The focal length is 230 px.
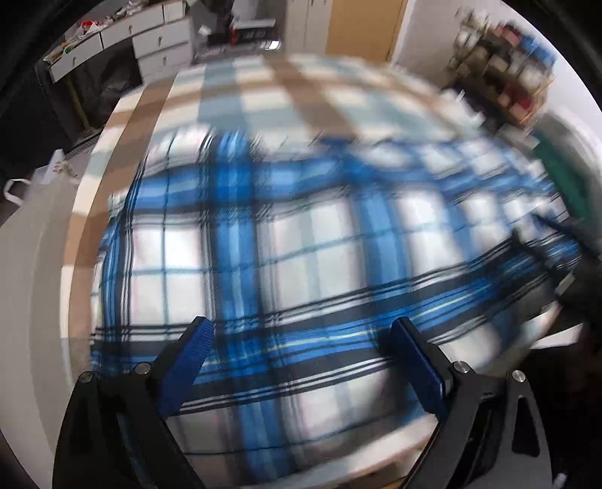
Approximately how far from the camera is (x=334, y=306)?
0.119m

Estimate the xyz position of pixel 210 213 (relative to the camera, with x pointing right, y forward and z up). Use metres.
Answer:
(-0.057, 0.134, 0.027)

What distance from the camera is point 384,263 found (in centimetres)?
12.5

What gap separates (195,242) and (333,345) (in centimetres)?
9.5

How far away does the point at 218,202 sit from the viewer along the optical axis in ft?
0.452

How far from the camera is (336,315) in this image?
0.117m

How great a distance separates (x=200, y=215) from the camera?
0.132 meters

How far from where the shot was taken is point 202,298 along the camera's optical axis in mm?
115

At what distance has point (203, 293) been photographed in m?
0.116

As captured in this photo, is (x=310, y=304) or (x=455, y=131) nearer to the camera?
(x=310, y=304)

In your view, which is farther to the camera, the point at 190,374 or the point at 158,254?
the point at 158,254

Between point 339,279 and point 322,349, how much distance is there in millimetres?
38

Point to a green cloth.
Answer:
(564, 176)

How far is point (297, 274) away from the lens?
0.125 metres

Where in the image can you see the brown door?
[361, 29]

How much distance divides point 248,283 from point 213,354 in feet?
0.140

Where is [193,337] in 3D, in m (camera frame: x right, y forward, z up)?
(-0.047, 0.088, -0.035)

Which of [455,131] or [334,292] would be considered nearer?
[334,292]

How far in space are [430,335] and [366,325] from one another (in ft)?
0.127
